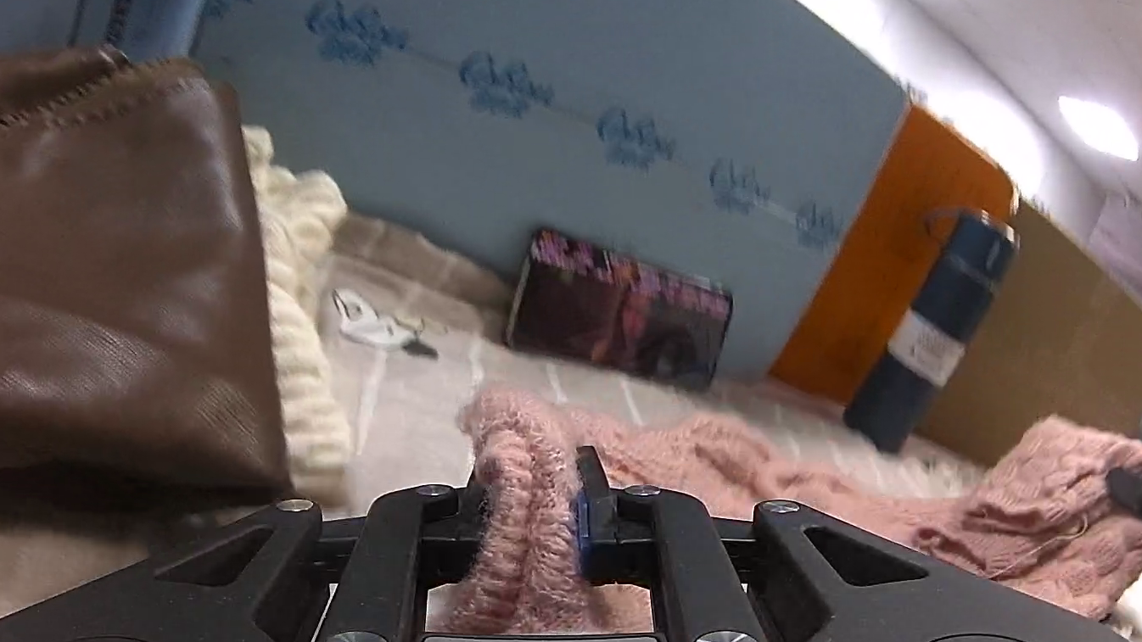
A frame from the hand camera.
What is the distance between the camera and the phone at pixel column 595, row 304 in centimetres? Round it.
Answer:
roughly 39 cm
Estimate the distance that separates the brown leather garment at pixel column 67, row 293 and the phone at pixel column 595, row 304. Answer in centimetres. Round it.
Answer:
roughly 30 cm
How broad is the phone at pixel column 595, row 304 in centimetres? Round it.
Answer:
roughly 7 cm
